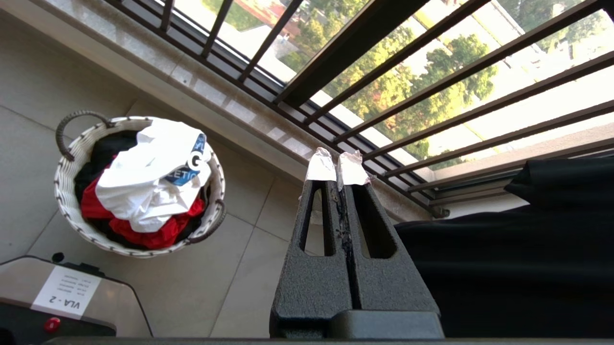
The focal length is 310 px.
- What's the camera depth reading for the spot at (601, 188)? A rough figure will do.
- Approximately 37 centimeters.
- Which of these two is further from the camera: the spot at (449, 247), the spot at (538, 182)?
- The spot at (449, 247).
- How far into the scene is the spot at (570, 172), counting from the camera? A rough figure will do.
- Approximately 38 centimeters.
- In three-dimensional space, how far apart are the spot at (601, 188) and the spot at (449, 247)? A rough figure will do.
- Approximately 22 centimeters.
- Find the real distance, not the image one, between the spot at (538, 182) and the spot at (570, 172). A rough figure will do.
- Approximately 4 centimeters.
